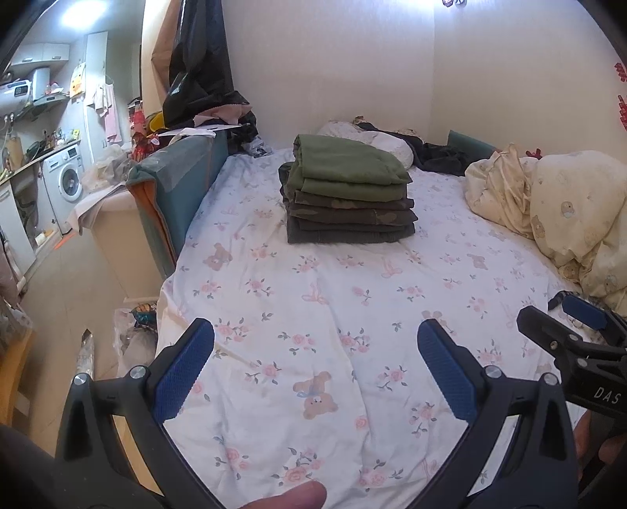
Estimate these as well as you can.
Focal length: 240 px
the teal headboard depth:
42.0cm
depth order pixel x=331, y=361 vs the floral bed sheet at x=314, y=313 - farther:
the floral bed sheet at x=314, y=313
more remote of pixel x=179, y=304 and pixel x=231, y=391:
pixel x=179, y=304
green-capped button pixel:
no green-capped button in view
depth of pixel x=440, y=263:
48.3cm
